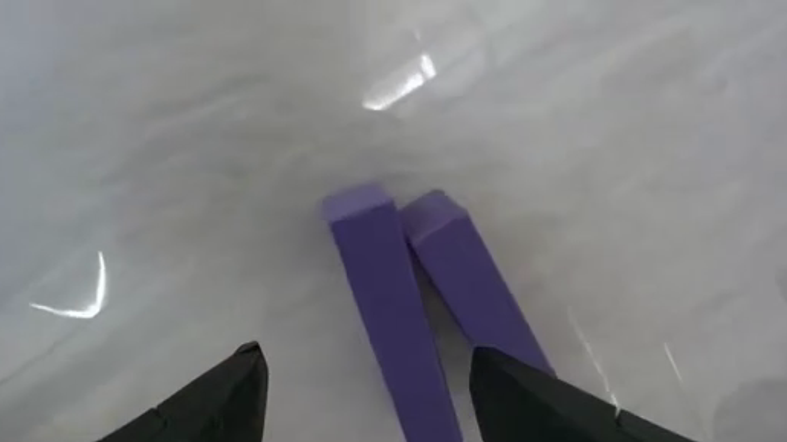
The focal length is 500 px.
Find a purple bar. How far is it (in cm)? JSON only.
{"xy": [361, 216], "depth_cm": 10.4}
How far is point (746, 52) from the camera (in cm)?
12.0
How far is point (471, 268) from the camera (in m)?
0.11
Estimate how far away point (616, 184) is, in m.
0.13
